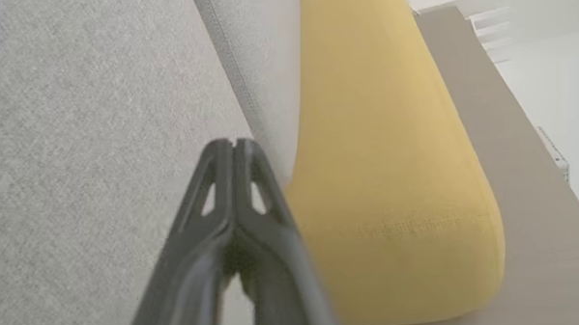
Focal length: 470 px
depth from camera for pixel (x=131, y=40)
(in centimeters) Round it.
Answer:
I'd estimate 27 centimeters.
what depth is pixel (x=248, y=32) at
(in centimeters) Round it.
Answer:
69 centimeters from the camera.
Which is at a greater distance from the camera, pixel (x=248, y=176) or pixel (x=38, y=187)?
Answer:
Pixel (x=38, y=187).
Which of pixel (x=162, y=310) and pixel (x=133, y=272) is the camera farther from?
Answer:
Probably pixel (x=133, y=272).
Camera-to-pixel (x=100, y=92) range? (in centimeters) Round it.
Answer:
The depth is 23 centimeters.
